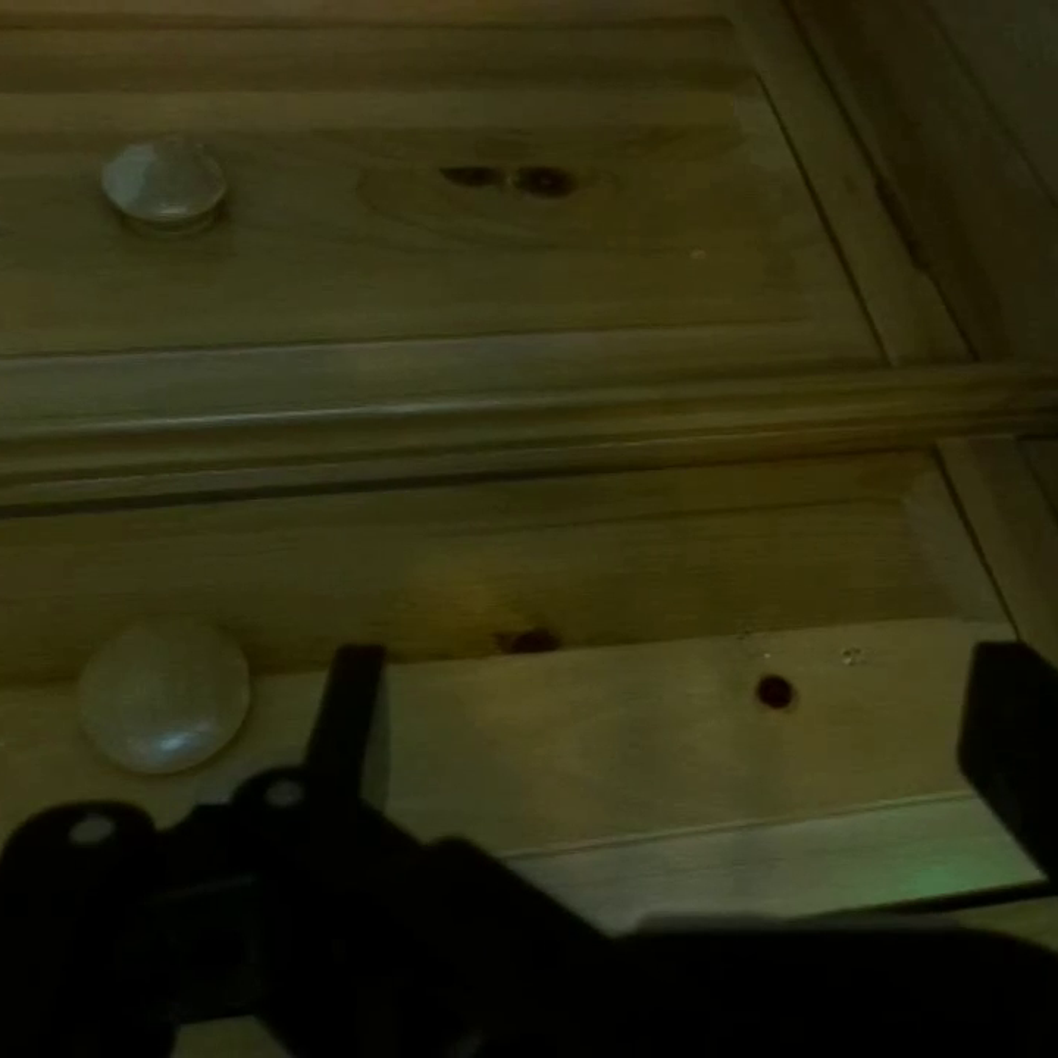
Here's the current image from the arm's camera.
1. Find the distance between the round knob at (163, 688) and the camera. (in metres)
I'd estimate 0.282 metres.
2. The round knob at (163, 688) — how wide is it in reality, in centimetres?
Roughly 4.3 centimetres.
